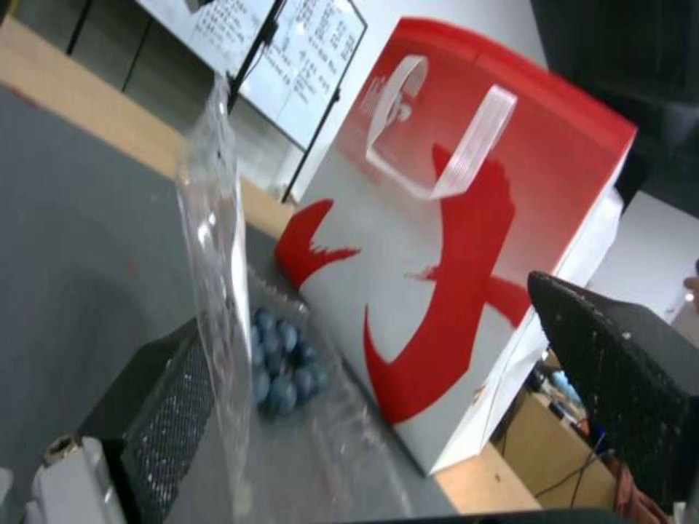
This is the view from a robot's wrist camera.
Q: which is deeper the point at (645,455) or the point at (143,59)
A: The point at (143,59)
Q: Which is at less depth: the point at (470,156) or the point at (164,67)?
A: The point at (470,156)
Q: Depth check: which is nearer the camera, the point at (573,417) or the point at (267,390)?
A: The point at (267,390)
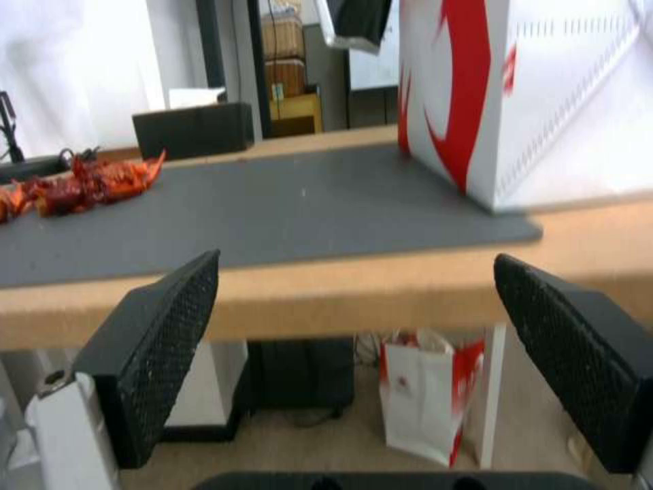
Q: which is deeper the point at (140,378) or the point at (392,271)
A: The point at (392,271)
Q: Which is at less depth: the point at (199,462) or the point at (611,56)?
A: The point at (611,56)
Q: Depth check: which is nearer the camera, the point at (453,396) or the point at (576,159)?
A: The point at (576,159)
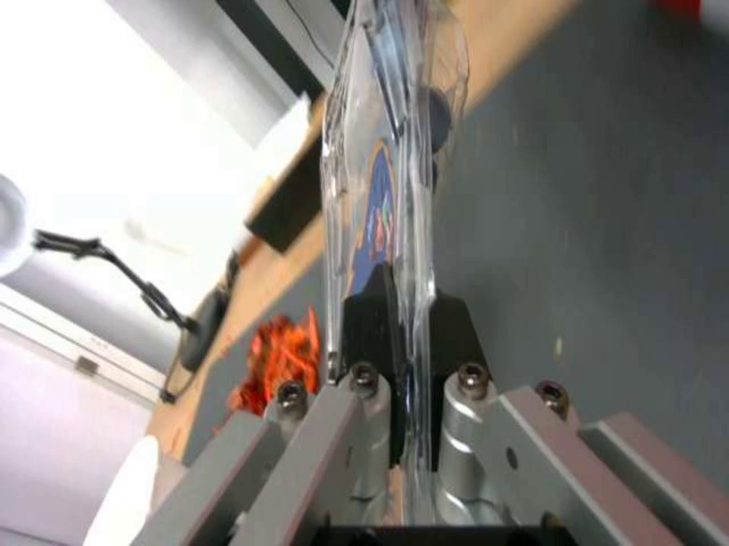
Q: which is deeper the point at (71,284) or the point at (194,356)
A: The point at (71,284)
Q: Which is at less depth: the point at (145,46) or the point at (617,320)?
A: The point at (617,320)
